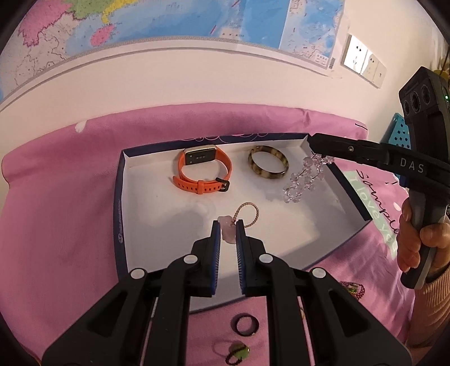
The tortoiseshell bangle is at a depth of 225 mm.
